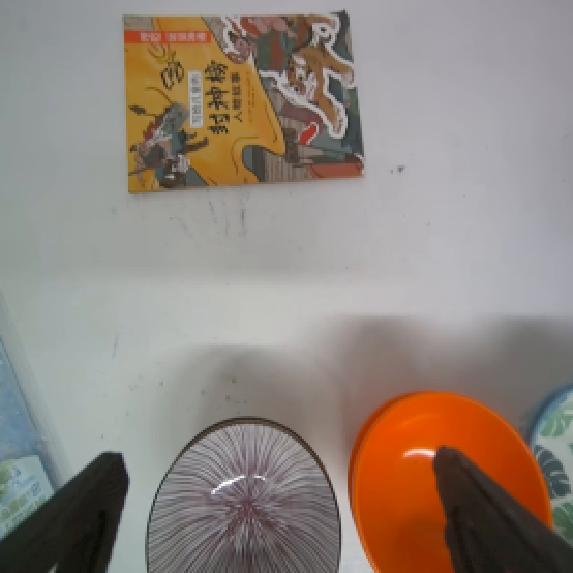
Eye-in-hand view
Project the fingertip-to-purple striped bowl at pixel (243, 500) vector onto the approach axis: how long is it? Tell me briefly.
Approximately 7.8 cm.
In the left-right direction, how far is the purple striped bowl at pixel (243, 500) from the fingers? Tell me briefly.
It's 2.7 cm to the left.
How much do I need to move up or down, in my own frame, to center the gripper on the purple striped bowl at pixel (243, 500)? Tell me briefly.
Jog 14.7 cm down.
